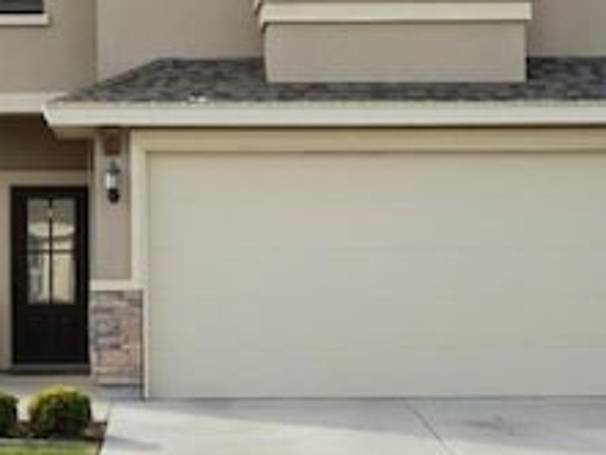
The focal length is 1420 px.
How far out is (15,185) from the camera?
1735 cm

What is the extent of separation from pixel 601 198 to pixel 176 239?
14.5 feet

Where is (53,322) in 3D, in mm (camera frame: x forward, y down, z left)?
(17460, 1161, 3066)

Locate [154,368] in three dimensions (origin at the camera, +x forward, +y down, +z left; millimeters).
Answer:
(14716, 1444, 1526)

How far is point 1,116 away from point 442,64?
17.5 ft

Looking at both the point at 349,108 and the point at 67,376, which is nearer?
the point at 349,108

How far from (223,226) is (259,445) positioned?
3162mm

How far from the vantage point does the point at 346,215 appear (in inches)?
584

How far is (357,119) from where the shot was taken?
14.3m

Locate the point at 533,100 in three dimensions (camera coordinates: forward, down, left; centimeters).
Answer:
(1437, -128, -229)

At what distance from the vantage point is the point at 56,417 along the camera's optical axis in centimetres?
1210

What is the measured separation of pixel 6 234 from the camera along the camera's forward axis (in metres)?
17.4

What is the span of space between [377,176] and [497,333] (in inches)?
79.4

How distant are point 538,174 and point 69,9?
569cm

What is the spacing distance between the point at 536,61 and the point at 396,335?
138 inches

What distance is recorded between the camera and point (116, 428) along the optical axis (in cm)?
1284

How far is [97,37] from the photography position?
52.7ft

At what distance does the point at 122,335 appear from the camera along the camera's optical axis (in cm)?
1451

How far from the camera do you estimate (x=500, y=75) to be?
15.1 metres
